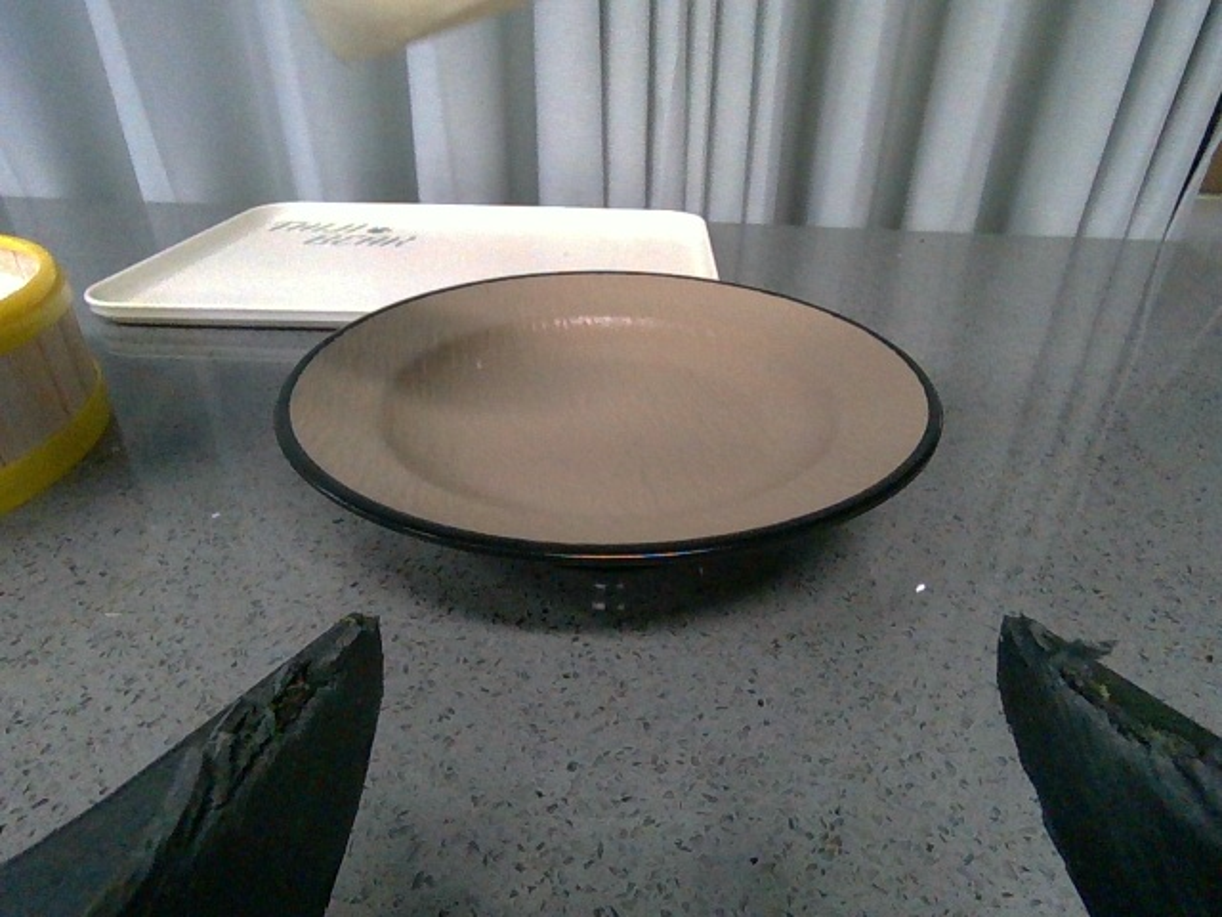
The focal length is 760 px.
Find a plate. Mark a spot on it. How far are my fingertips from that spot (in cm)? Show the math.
Where the fingertips would meet: at (671, 638), depth: about 10.0 cm
Plate: at (611, 413), depth: about 30.3 cm
Ahead = object depth - fingertip depth = 30.3 - 10.0 = 20.3 cm
Right of the fingertips: about -0.8 cm
Down from the fingertips: about -4.4 cm
Total distance = sqrt(ahead^2 + right^2 + down^2) = sqrt(20.3^2 + (-0.8)^2 + (-4.4)^2) = 20.8 cm
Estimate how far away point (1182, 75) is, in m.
0.57
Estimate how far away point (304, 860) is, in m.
0.08
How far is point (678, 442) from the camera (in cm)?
28.5
